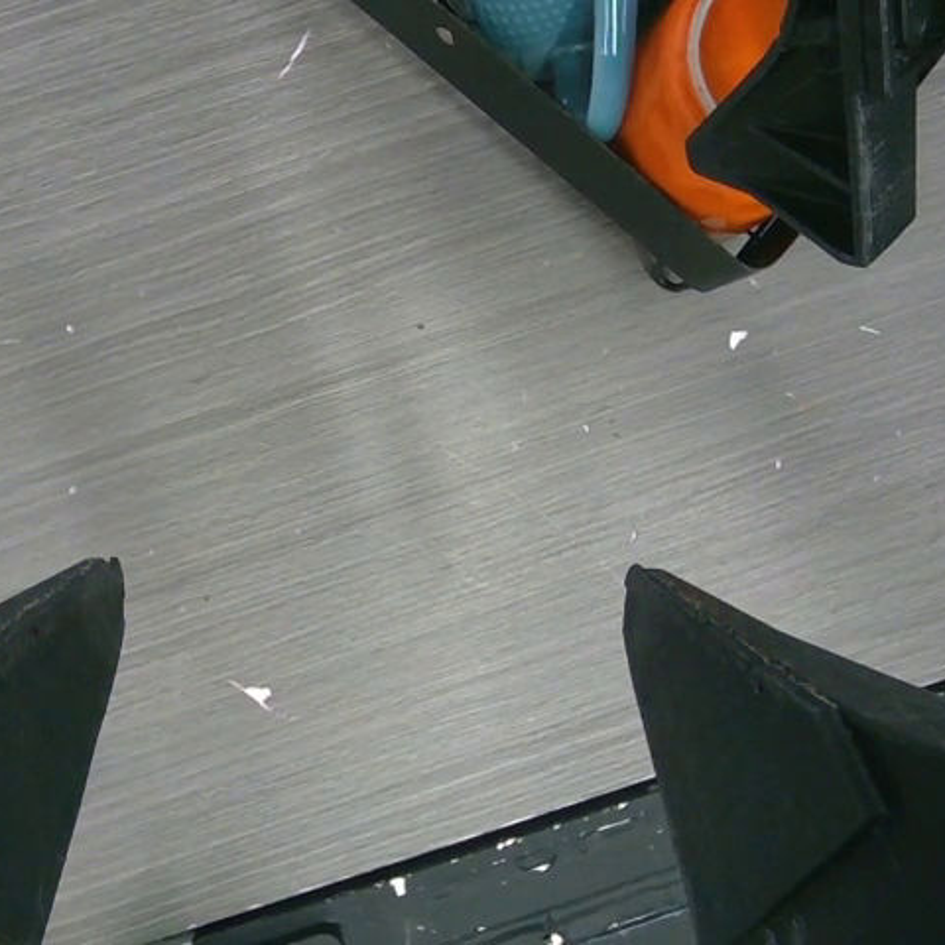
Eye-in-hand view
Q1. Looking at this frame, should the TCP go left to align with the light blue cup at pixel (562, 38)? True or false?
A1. False

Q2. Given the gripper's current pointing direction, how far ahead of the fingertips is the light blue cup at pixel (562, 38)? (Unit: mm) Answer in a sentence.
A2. Projected onto the approach axis, the distance from the fingertips to the light blue cup at pixel (562, 38) comes to 260 millimeters.

